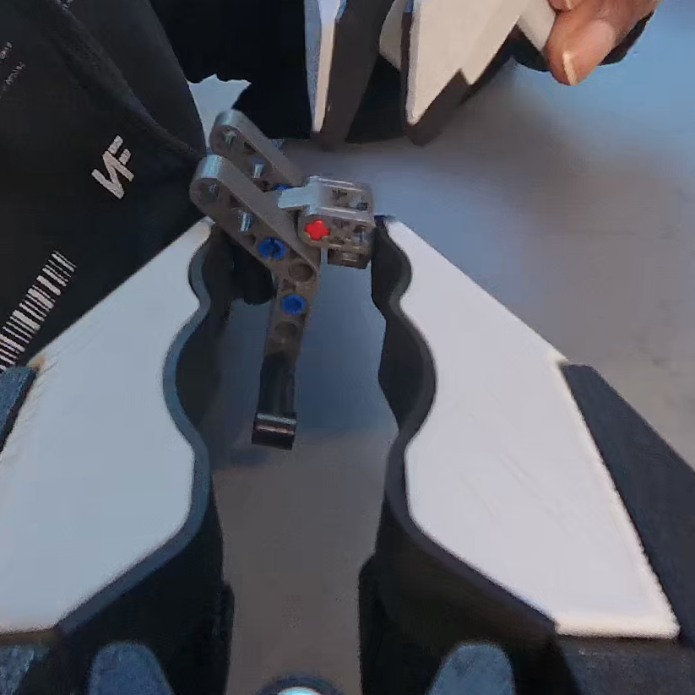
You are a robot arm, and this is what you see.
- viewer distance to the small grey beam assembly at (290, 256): 5in
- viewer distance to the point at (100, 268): 9in
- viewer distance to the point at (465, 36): 5in
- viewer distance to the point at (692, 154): 10in
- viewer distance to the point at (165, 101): 11in
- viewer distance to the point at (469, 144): 12in
